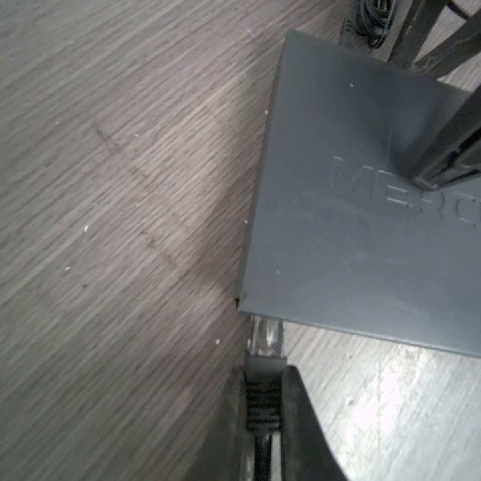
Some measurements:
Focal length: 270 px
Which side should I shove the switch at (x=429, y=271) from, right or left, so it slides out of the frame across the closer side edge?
left

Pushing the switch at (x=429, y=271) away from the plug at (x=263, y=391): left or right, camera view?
right

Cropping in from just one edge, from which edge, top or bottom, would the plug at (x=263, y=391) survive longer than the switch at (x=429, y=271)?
top

